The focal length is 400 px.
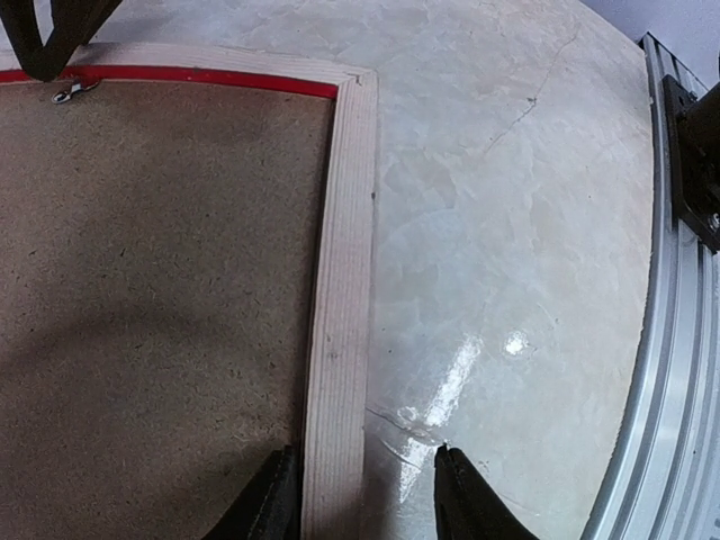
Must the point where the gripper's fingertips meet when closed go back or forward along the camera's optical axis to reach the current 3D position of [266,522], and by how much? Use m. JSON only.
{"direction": "back", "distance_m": 0.031}

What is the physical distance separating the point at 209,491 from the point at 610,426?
14.7cm

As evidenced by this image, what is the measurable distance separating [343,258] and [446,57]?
0.135m

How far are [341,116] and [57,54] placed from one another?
0.354 feet

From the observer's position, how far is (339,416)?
4.08 inches

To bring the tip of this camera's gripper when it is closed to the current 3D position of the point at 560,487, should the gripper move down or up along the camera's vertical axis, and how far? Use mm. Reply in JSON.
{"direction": "down", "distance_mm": 28}

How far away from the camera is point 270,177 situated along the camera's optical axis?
12.7 centimetres

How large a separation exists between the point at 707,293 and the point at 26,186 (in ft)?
1.121

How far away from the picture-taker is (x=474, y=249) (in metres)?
0.144

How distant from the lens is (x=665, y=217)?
0.189 meters

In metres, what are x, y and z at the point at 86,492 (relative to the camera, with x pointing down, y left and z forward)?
(0.062, 0.077, 0.080)

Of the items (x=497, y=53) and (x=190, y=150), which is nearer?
(x=190, y=150)

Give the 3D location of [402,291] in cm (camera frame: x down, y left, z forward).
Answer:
(0.7, -1.4, 13.1)

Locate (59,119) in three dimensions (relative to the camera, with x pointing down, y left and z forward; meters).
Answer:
(-0.058, 0.117, 0.115)

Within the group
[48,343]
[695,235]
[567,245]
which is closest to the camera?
[48,343]

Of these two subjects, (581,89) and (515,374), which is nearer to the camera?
(515,374)

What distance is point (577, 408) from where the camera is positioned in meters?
0.130

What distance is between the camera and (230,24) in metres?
0.162

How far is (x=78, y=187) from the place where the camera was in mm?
109

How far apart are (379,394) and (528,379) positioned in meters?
0.055

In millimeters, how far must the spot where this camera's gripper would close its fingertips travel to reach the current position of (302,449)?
19

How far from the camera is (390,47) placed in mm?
178

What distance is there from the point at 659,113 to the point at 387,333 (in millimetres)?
300

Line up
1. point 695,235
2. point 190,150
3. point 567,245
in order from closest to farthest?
point 190,150 → point 567,245 → point 695,235

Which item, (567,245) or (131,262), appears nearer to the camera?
(131,262)

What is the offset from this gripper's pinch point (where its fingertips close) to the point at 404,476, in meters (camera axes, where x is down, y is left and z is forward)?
(0.011, -0.012, 0.014)

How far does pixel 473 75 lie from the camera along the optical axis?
185mm
